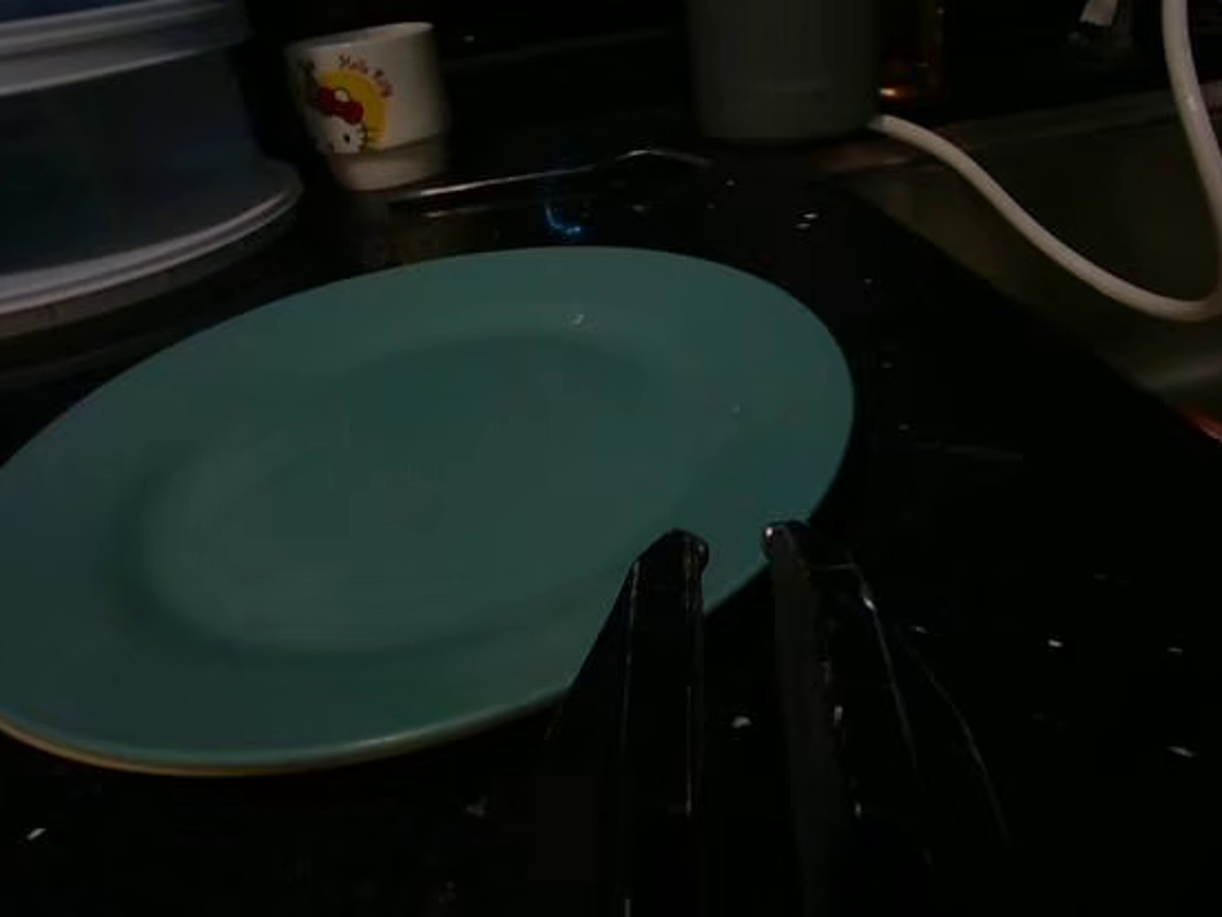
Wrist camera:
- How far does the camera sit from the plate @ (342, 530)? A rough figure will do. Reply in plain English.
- 22 centimetres, roughly.
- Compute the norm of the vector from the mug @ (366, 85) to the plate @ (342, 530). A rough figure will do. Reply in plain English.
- The distance is about 34 centimetres.
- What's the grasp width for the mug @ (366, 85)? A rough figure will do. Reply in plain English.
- That'd be about 8 centimetres.
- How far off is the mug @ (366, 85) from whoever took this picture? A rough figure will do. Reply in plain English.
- About 48 centimetres from the camera.
